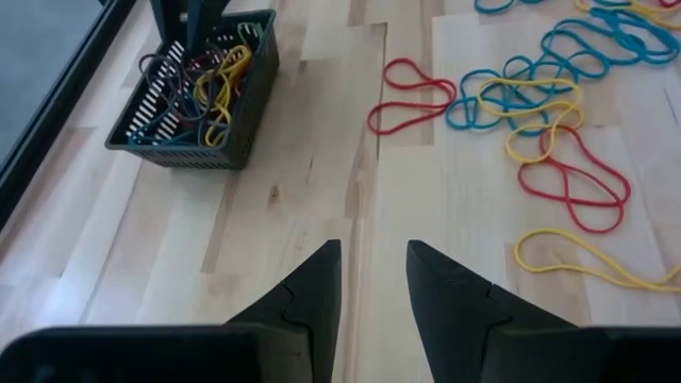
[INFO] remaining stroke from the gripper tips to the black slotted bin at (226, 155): 15.7 centimeters
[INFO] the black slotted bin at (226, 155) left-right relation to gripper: Left
